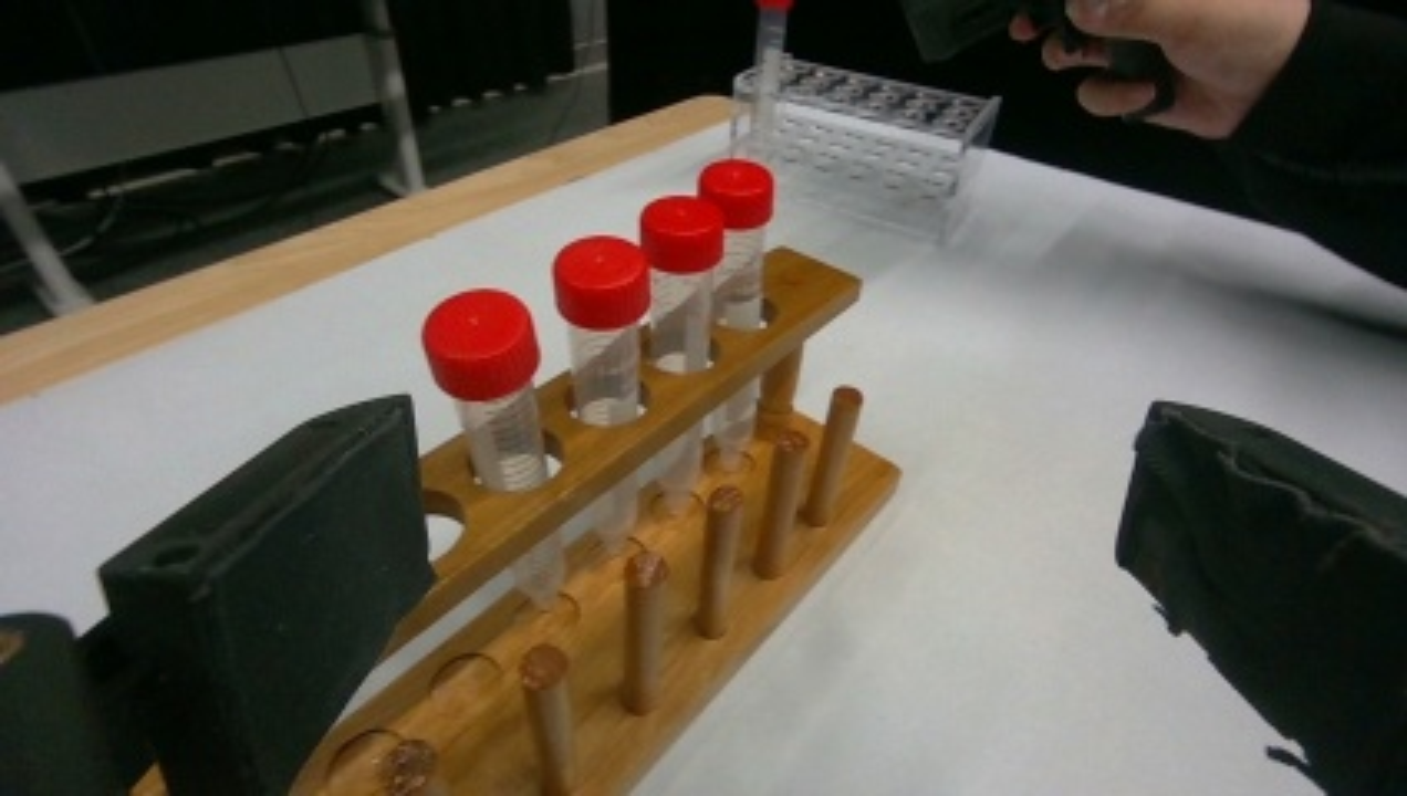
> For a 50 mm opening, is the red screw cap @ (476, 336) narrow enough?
yes
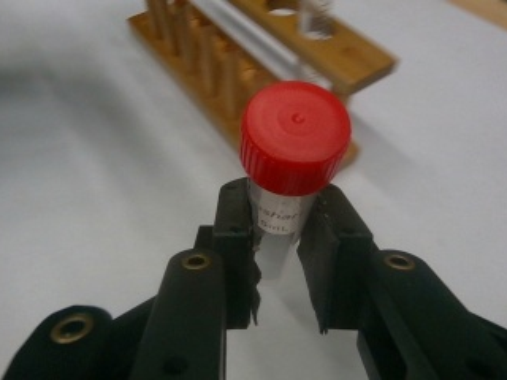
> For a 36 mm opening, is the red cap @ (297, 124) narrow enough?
yes
